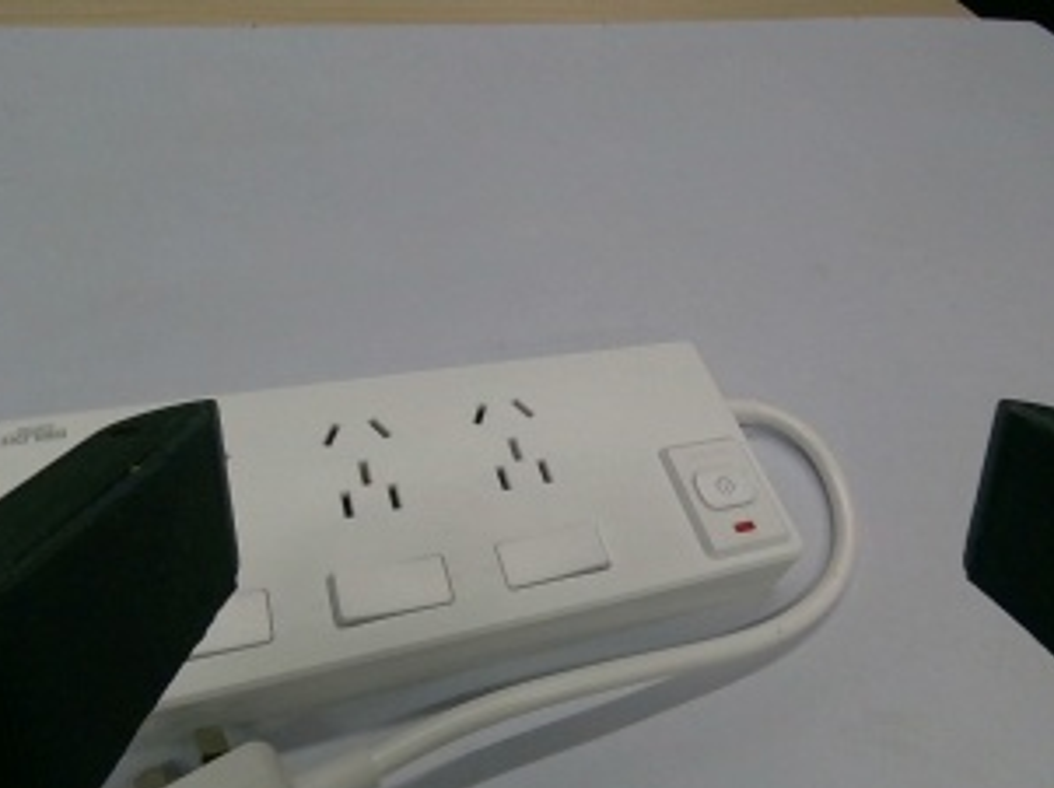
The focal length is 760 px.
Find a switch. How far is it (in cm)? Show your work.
Location: (383, 590)
Opposite edges: (335, 598), (445, 576)
Apparent size = sqrt((445 - 335)^2 + (598 - 576)^2) = 112 px
Physical size ≈ 2.8 cm
Depth = focal length * physical size / apparent size = 760 * 2.8 / 112 = 19.0 cm
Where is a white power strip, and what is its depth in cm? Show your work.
Location: (516, 506)
Opposite edges: (442, 374), (480, 662)
Apparent size = sqrt((480 - 442)^2 + (662 - 374)^2) = 290 px
Physical size ≈ 8.7 cm
Depth = focal length * physical size / apparent size = 760 * 8.7 / 290 = 22.8 cm
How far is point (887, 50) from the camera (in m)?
0.514
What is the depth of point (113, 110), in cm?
31.7
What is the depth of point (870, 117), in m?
0.447
